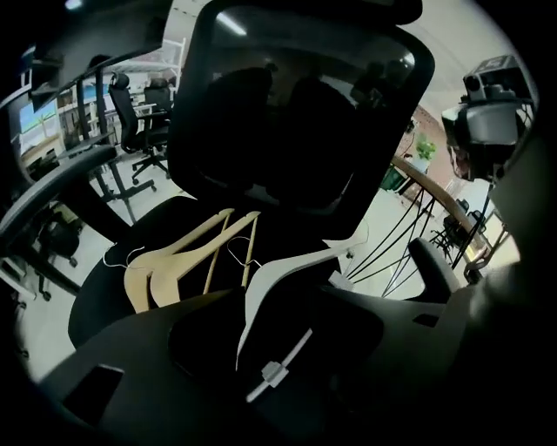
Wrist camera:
Input: how far away is the spot at (181, 253) from the camera in this shot
(Unit: cm)
Output: 20.5
Input: how far away is the spot at (330, 208) from the camera in this shot
(Unit: cm)
Output: 29.6
Input: how far away is the spot at (216, 238) from the camera in this shot
(Unit: cm)
Output: 26.3
Input: how far away is the spot at (234, 236) from the camera in this shot
(Unit: cm)
Output: 28.9
Input: how far away is the spot at (157, 171) from the camera in this shot
(Unit: cm)
Output: 115.7
